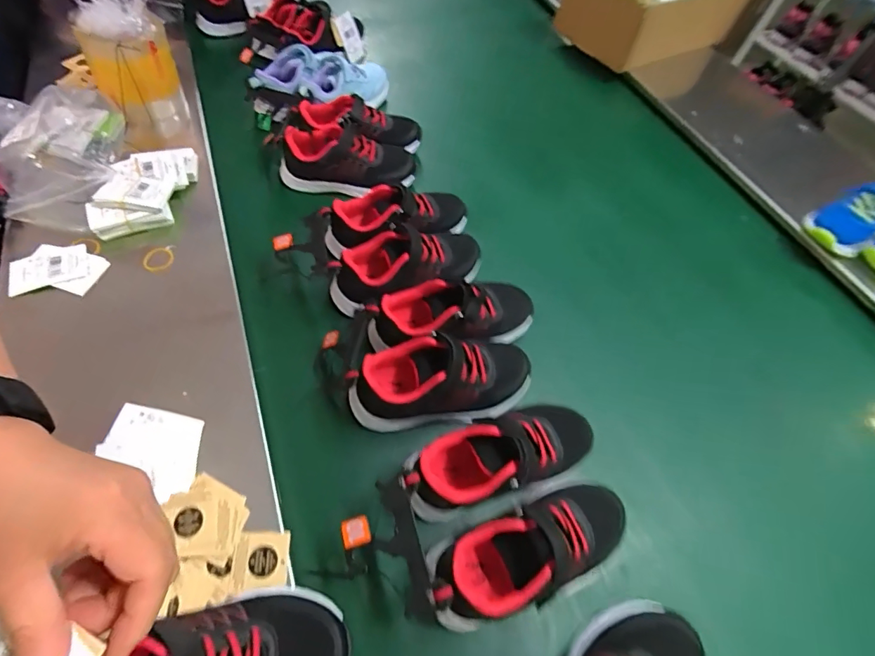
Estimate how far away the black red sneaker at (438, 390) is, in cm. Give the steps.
Opposite edges: (347, 394), (530, 366)
Real span across the line of sight ~ 18.7 cm
Apparent span = sqrt((530 - 347)**2 + (394 - 366)**2) = 185 px
Focal length ~ 470 px
Distance = focal length * real span / apparent span = 470 * 18.7 / 185 = 47.5 cm
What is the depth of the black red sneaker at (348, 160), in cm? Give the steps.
Opposite edges: (281, 156), (416, 165)
Real span across the line of sight ~ 19.4 cm
Apparent span = sqrt((416 - 281)**2 + (165 - 156)**2) = 135 px
Distance = focal length * real span / apparent span = 470 * 19.4 / 135 = 67.5 cm
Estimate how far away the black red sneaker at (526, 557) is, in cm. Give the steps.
Opposite edges: (430, 600), (625, 513)
Real span across the line of sight ~ 17.9 cm
Apparent span = sqrt((625 - 430)**2 + (600 - 513)**2) = 214 px
Distance = focal length * real span / apparent span = 470 * 17.9 / 214 = 39.3 cm
